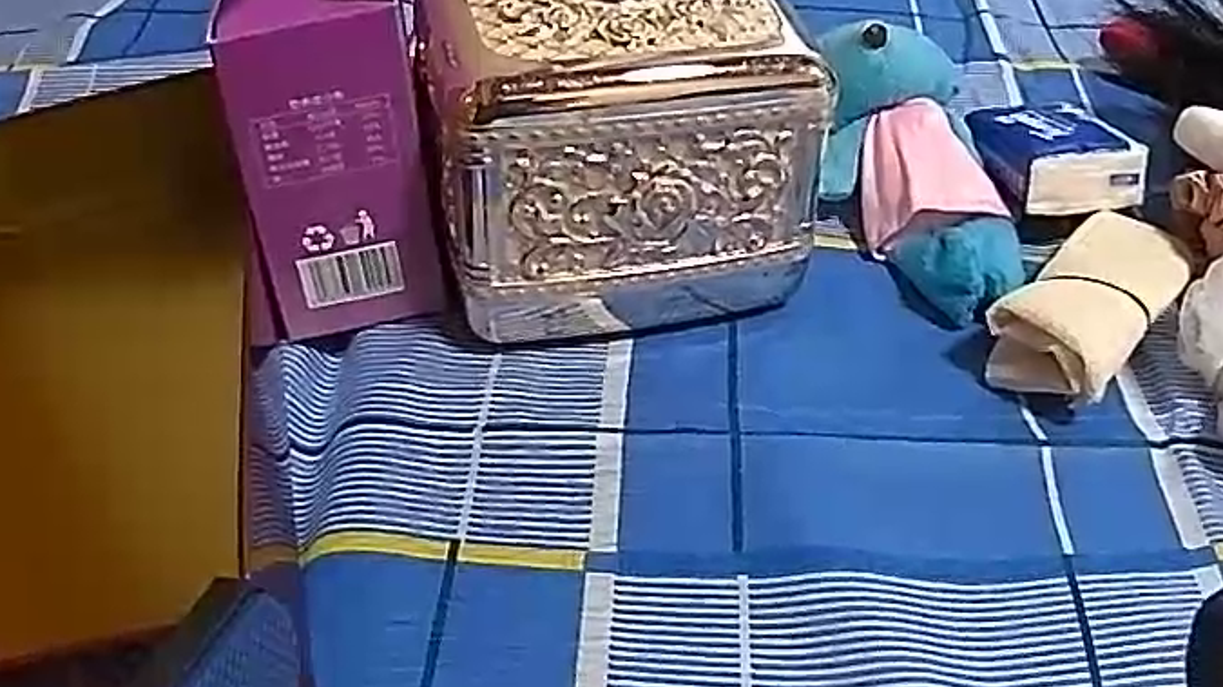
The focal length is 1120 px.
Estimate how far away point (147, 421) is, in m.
0.34
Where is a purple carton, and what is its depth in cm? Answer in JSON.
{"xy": [305, 28], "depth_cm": 30.6}
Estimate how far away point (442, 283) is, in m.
0.38
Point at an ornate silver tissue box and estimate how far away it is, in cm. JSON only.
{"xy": [627, 93], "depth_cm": 32.1}
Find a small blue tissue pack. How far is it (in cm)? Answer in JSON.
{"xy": [1059, 165], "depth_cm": 41.7}
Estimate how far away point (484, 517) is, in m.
0.31
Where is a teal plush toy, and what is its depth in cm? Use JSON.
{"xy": [899, 158], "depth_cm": 41.7}
